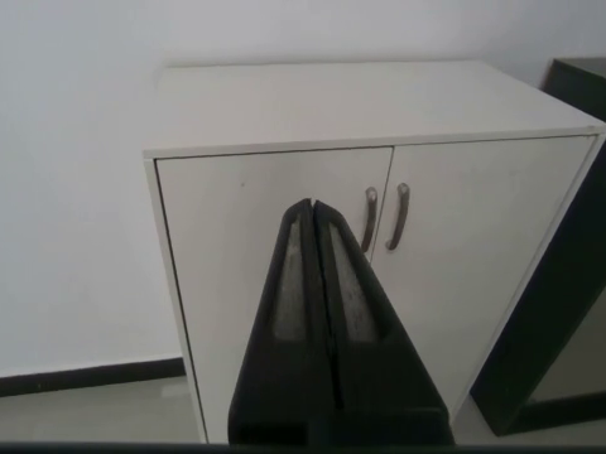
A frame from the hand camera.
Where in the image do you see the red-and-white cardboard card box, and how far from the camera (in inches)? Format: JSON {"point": null, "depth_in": null}
